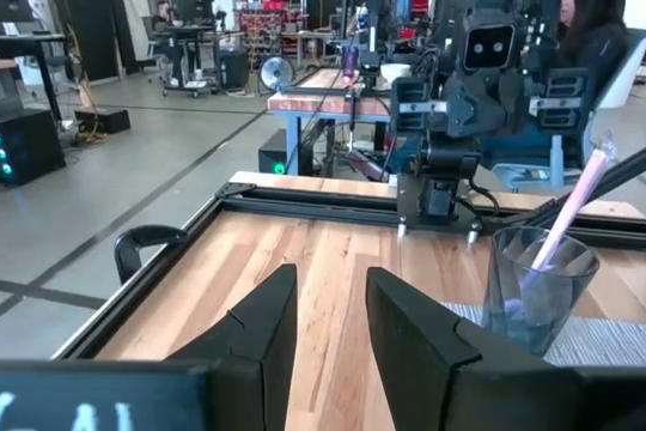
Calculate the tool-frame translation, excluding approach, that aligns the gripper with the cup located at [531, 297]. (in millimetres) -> right 198 mm and down 133 mm
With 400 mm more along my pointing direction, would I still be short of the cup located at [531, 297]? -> no
